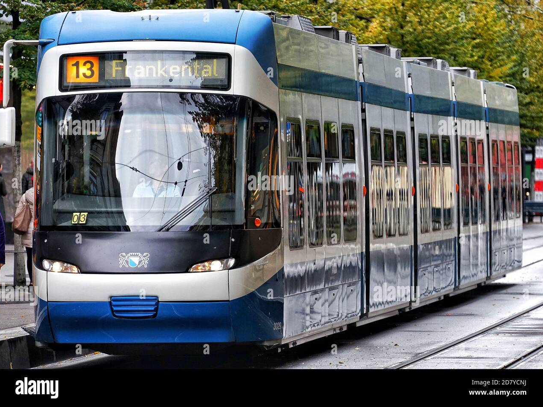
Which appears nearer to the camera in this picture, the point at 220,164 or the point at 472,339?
the point at 220,164

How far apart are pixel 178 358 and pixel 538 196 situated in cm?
4502

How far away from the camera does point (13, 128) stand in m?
10.4

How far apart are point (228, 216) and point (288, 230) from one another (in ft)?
3.49

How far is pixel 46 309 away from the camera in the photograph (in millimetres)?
10179

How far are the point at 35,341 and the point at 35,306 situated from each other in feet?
5.93

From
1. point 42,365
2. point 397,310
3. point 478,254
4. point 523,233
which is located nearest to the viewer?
point 42,365

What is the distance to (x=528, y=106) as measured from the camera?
44318 mm

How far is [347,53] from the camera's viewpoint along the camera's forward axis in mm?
13376

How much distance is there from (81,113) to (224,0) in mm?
8810

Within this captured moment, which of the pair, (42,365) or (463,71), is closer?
(42,365)

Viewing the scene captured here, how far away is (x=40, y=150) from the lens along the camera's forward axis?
10.5 meters

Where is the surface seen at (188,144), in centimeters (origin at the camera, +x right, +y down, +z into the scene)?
(-74, -53, 1009)

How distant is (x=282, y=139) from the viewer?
35.7 ft

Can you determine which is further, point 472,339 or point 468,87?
point 468,87

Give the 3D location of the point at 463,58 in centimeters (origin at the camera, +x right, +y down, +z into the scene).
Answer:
(596, -448, 3475)

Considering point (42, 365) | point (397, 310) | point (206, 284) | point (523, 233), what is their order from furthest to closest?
point (523, 233) > point (397, 310) > point (42, 365) > point (206, 284)

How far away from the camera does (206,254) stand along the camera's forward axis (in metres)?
10.0

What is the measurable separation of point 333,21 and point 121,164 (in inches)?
536

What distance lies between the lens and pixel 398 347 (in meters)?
13.4

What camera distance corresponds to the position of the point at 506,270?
69.7ft

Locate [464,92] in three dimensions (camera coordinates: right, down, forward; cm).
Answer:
(325, -187, 1885)

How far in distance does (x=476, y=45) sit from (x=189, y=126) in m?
28.9
